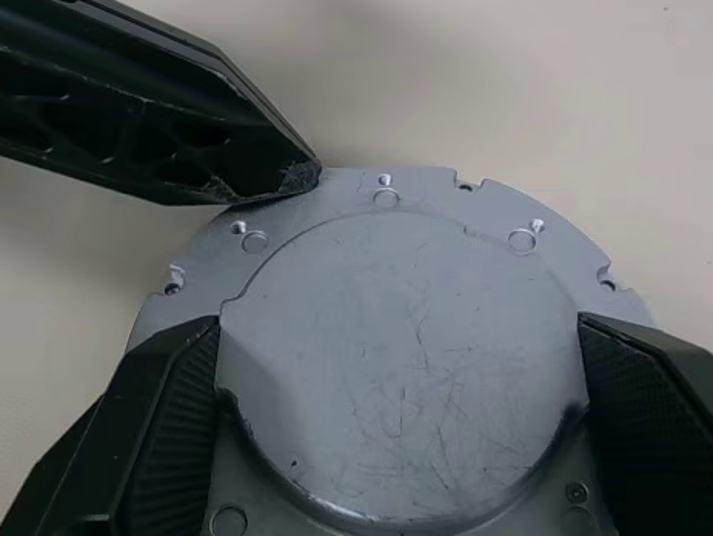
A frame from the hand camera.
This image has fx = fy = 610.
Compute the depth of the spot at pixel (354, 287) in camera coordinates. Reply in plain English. The camera's distance to the spot at pixel (354, 287) comes out to 9.9 centimetres.
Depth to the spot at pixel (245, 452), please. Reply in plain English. From the viewpoint of this photo, the spot at pixel (245, 452) is 8.8 centimetres away.
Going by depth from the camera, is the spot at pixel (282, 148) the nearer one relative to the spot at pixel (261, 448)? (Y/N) N
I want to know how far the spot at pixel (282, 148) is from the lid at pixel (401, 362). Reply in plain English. The actual distance between the spot at pixel (282, 148) and the lid at pixel (401, 362) is close to 4.3 centimetres.
